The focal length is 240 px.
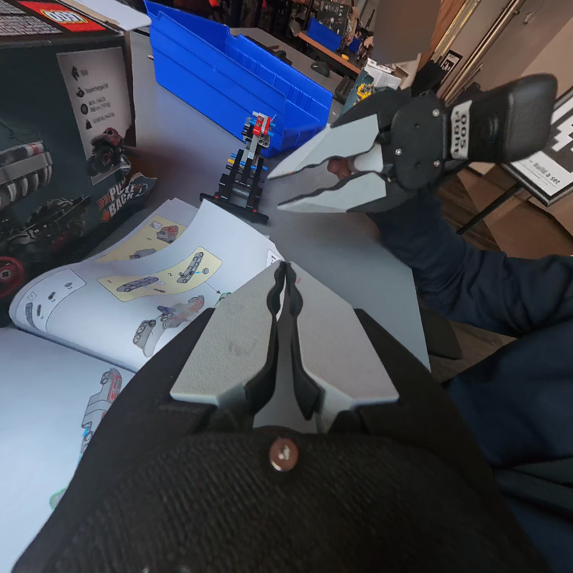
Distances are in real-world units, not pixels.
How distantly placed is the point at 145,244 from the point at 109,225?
0.032 meters

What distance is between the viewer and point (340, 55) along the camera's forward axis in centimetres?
211.9

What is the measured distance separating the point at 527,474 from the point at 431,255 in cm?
27.5

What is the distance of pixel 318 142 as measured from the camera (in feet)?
0.650

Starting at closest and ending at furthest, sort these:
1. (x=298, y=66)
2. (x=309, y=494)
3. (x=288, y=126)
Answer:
(x=309, y=494)
(x=288, y=126)
(x=298, y=66)

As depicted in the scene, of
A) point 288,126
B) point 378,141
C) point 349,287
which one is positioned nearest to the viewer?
point 378,141

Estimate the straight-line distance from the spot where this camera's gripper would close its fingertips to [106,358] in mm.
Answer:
136

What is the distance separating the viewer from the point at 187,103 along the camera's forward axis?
449 mm

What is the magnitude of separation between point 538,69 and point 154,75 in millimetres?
5958

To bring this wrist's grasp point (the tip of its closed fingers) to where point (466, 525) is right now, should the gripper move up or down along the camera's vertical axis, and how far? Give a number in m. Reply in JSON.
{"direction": "down", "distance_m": 0.056}

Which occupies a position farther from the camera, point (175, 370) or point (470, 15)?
point (470, 15)

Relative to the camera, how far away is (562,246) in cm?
341.1

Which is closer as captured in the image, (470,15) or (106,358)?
(106,358)

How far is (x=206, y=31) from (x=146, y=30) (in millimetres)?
192

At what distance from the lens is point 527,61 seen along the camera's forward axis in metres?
3.890

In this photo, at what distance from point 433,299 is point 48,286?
1.654 feet

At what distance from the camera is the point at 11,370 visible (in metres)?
0.131

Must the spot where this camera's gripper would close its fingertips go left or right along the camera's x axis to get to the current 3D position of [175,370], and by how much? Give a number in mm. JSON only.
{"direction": "left", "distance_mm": 33}

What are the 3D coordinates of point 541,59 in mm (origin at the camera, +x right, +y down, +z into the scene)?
(3943, -3514, 3717)

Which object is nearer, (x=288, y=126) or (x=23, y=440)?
(x=23, y=440)

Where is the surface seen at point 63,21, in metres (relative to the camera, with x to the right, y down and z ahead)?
(-0.130, -0.154, 0.140)

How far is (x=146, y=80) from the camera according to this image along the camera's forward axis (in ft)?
1.468

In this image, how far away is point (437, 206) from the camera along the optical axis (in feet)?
1.149

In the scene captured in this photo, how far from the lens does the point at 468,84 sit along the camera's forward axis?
4.993 meters

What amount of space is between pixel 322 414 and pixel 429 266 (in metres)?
0.395

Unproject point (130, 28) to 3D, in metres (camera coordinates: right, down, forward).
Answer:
(-0.109, -0.180, 0.167)

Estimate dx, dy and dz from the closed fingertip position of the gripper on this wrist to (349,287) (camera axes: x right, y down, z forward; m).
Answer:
(0.083, 0.017, 0.164)
